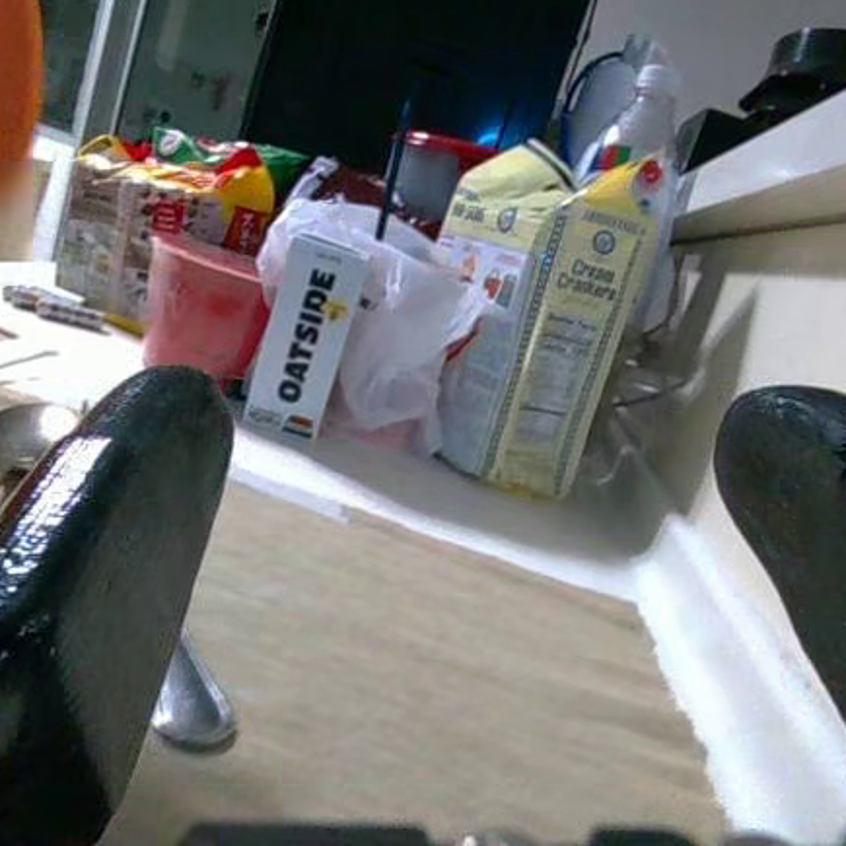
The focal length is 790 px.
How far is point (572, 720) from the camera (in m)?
0.252
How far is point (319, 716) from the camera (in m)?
0.216
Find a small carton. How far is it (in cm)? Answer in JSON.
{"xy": [321, 282], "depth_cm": 44.0}
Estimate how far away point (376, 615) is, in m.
0.280
